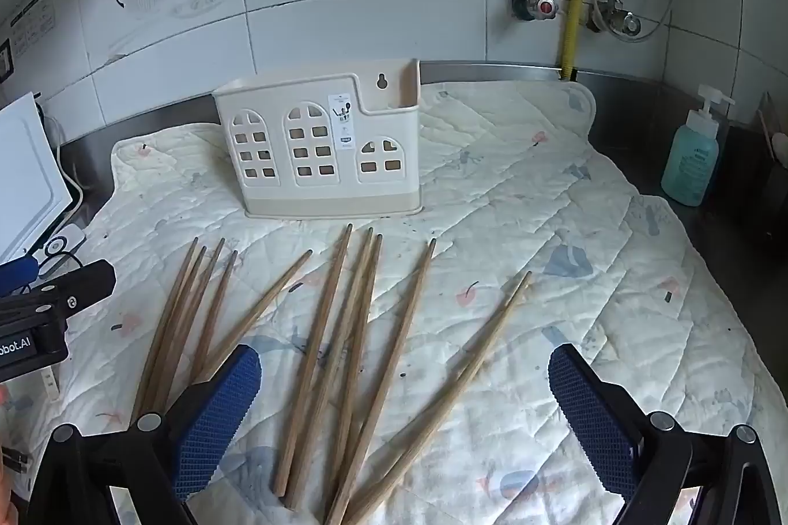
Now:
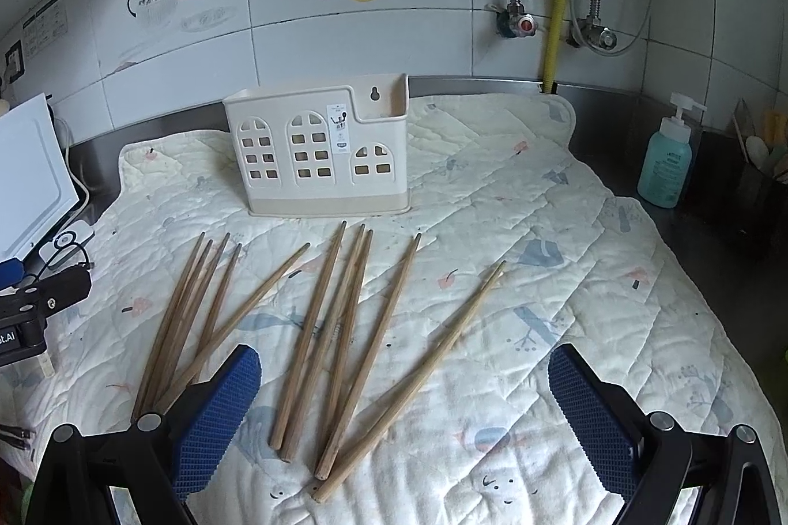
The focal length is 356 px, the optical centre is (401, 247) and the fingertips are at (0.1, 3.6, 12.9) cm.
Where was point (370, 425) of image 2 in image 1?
[384, 470]
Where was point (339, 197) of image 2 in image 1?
[343, 197]
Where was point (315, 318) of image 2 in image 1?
[319, 341]
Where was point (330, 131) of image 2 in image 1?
[332, 124]
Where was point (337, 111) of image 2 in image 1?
[340, 102]
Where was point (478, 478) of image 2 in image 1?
out of view
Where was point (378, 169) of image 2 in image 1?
[387, 165]
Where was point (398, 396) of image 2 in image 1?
[415, 436]
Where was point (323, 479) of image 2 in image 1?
out of view
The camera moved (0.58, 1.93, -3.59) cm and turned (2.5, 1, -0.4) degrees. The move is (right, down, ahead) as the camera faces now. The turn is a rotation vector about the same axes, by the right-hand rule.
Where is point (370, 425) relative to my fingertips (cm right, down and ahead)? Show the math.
Same point in image 1: (384, 470)
Lens distortion: too large to triangulate
Depth by eye ≈ 19.5 cm
Right of the camera ≈ -1.8 cm
Down from the camera ≈ 10.7 cm
From the fingertips = (right, down, depth) - fingertips = (-1.8, 10.7, 19.5) - (0.1, 3.6, 12.9) = (-1.9, 7.1, 6.6) cm
Is that point where the fingertips would close? no
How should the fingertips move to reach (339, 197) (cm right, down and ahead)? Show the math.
Same point in image 1: (343, 197)
Lens distortion: small
With the camera's turn undone = (343, 197) rotated by (-2.5, -1, 0.4) degrees = (337, 212)
Disparity in y = 212 - 197 = 15 px
Pixels from centre = 212 - 247 = -35 px
Depth = (focal length × move down - pixels from centre × move ahead) / disparity = (356 × 1.93 - (-35) × (-3.59)) / 15 = (687.08 - 125.65) / 15 = 561.43 / 15 = 37.4 cm
Right of the camera ≈ -6.6 cm
Down from the camera ≈ -5.4 cm
From the fingertips = (right, down, depth) - fingertips = (-6.6, -5.4, 37.4) - (0.1, 3.6, 12.9) = (-6.7, -9.0, 24.5) cm
Is that point where the fingertips would close? no
